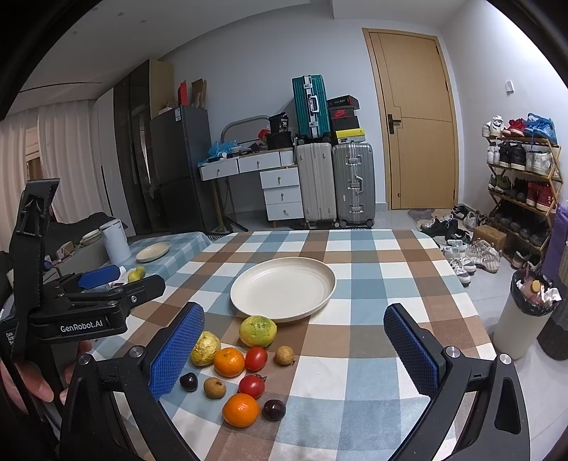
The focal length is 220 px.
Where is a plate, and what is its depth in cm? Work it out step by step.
Pixel: (283, 288)
Edge pixels: (230, 296), (335, 282)
Size in pixels = sqrt((335 - 230)**2 + (296 - 282)**2) = 106 px
Actual size ~ 19.5 cm
Distance = focal length * actual size / size in pixels = 220 * 19.5 / 106 = 40.5 cm
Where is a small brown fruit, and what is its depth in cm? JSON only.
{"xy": [216, 389], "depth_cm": 20.5}
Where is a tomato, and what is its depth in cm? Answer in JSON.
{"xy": [257, 356], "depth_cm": 25.3}
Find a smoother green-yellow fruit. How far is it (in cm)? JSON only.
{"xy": [257, 330], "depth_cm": 27.3}
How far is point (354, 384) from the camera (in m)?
0.217
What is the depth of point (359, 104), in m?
1.847
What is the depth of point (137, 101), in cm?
170.7
